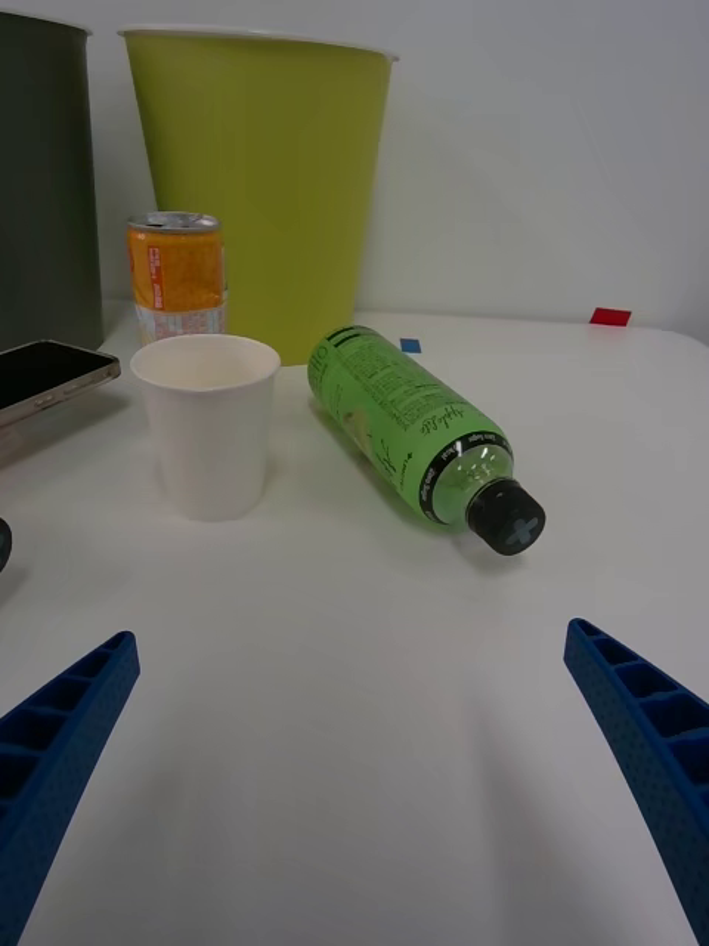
Question: To set a sponge in the same half of the image as the white paper cup at (207, 420), should the robot put it in the left or right half?
a: right
b: left
Answer: b

Question: To group a napkin with the black phone at (46, 379), which side of the photo, left or right, should it be placed on?
a: left
b: right
Answer: a

Question: To push the green label at (408, 417) closer to the white paper cup at (207, 420), which way in the camera image should the gripper shove it, right or left?
a: right
b: left
Answer: b

Question: If I want a cropped picture showing the green label at (408, 417) without the black phone at (46, 379), should I cut from the right or left side?
a: right
b: left
Answer: b

